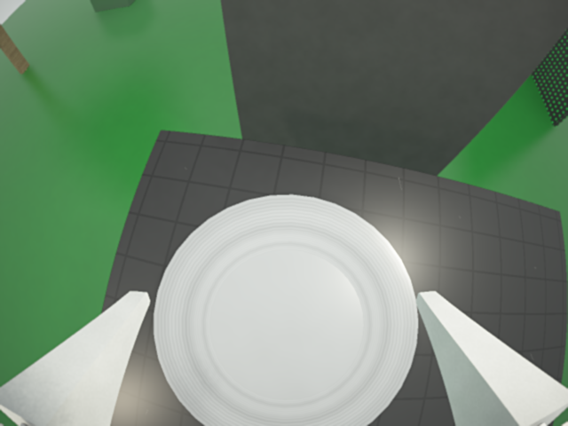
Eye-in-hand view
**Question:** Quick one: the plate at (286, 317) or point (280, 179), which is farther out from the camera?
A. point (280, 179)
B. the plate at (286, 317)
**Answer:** A.

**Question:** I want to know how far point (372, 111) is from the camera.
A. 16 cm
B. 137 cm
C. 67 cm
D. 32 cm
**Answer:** C.

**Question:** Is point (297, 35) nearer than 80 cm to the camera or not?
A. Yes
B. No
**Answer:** A.

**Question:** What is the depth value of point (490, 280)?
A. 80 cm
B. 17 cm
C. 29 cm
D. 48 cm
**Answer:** C.

